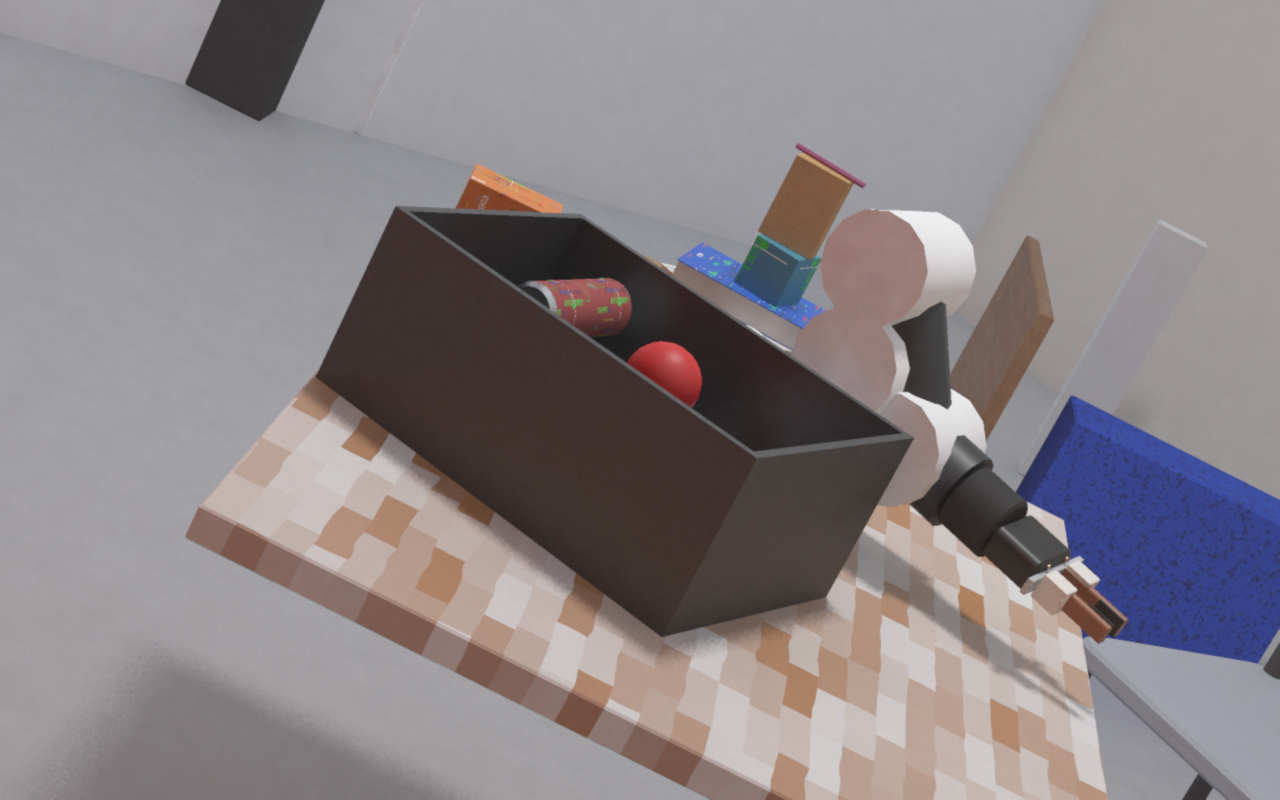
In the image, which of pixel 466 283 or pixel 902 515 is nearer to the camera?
pixel 466 283

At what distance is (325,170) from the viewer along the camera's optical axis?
5.306 metres

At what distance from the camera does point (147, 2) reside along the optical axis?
17.234 feet

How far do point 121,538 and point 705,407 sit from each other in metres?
1.266

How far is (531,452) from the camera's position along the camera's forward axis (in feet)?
6.863

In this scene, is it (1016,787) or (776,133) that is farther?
(776,133)

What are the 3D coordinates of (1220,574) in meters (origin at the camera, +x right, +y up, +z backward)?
(1.072, -0.322, -4.697)

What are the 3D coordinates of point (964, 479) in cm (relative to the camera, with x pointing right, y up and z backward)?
(30.2, -7.4, -236.4)

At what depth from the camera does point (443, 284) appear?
6.985 ft

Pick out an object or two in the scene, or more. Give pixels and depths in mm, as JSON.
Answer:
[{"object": "box", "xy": [805, 206], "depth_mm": 2585}]

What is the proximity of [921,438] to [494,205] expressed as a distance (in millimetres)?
468

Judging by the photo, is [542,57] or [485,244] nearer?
[485,244]

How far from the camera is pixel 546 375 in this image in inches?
81.95

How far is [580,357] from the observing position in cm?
206.4

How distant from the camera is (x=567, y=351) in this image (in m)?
2.070

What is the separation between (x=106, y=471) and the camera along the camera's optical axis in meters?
3.512

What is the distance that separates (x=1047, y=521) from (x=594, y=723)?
1.093m

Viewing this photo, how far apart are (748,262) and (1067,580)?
487 mm
